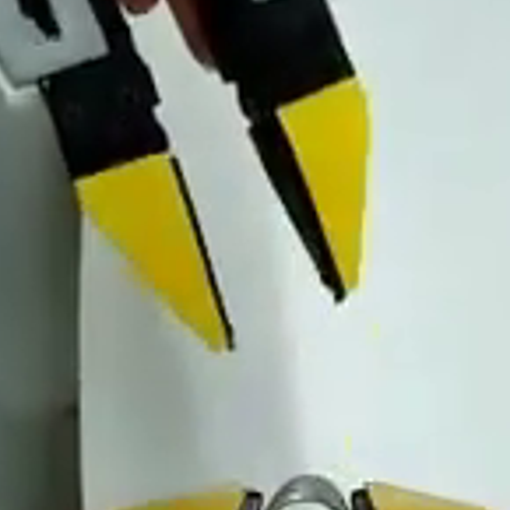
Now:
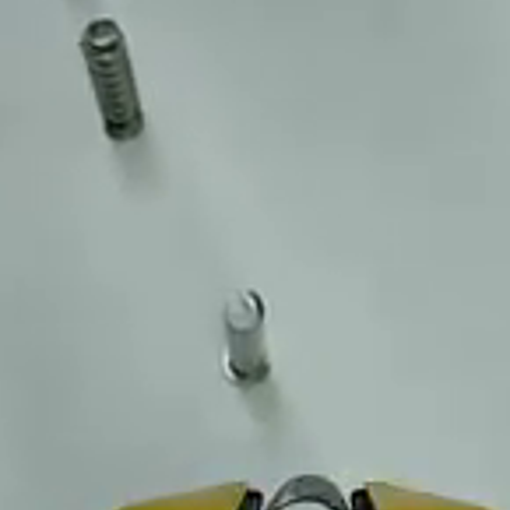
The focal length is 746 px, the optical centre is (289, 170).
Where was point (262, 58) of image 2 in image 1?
out of view
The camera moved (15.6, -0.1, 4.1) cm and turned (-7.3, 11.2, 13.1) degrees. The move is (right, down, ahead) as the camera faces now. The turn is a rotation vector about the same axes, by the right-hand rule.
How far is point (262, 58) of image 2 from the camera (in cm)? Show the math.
Match in image 1: out of view, so can't triangulate
Depth ≈ 31.3 cm
